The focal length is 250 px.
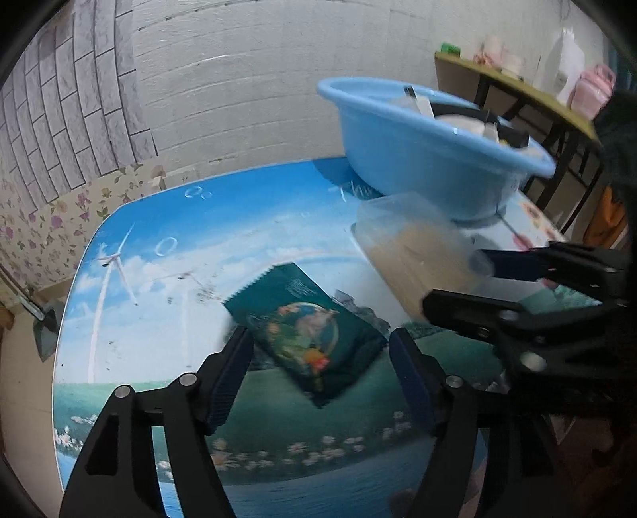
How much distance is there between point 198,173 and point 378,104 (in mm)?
679

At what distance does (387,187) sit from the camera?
0.643ft

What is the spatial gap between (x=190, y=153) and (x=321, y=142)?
0.402 metres

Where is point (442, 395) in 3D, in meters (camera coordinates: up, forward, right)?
(-0.044, 0.067, 0.042)

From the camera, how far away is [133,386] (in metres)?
0.103

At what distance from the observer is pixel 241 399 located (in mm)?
108

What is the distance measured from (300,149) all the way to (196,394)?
75.3cm

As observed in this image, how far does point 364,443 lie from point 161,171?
31.04 inches

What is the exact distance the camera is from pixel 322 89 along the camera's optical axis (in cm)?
16.3

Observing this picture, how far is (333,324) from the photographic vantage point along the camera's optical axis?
135mm

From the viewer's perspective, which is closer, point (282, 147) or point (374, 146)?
point (374, 146)

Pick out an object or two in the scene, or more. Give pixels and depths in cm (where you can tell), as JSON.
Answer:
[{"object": "box", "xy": [414, 251]}, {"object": "dark green snack packet", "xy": [307, 327], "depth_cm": 13.2}, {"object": "side table", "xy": [518, 92]}, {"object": "basin", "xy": [422, 159], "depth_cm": 15.0}]

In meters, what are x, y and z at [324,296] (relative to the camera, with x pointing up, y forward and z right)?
(-0.018, 0.148, 0.003)

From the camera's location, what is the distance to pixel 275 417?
0.338 feet

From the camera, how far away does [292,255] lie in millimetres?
172

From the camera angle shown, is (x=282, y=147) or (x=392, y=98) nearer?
(x=392, y=98)

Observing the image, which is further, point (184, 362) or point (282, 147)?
point (282, 147)

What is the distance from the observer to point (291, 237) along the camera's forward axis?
0.600 ft
